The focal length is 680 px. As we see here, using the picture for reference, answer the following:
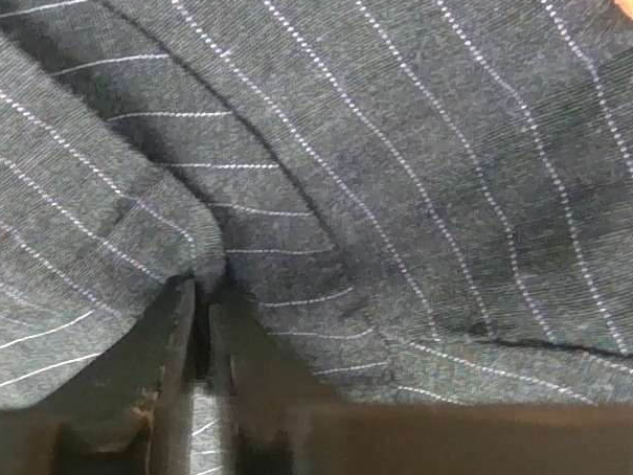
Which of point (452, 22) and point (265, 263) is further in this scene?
point (265, 263)

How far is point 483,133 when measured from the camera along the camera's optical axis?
0.124m

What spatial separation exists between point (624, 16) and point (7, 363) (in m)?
0.170

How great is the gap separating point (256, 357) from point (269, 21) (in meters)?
0.055

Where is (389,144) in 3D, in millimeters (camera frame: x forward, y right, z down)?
(127, 13, -17)

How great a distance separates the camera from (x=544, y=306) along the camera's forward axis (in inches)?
5.29

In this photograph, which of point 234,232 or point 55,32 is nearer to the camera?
point 55,32

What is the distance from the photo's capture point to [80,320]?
0.160m

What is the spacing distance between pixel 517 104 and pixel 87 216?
3.32 inches

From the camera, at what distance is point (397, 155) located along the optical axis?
0.422ft

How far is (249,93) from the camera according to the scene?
0.121 meters

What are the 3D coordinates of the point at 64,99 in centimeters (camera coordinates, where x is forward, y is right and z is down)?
(12.0, -4.7, -2.6)

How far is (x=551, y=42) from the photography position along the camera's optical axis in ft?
0.367

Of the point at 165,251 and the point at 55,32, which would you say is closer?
the point at 55,32

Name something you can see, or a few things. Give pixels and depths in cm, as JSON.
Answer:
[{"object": "striped cloth", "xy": [16, 77], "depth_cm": 11.5}]

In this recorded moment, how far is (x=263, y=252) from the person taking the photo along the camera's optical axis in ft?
0.478

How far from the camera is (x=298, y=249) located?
0.475 feet

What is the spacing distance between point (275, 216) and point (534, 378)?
0.060 meters
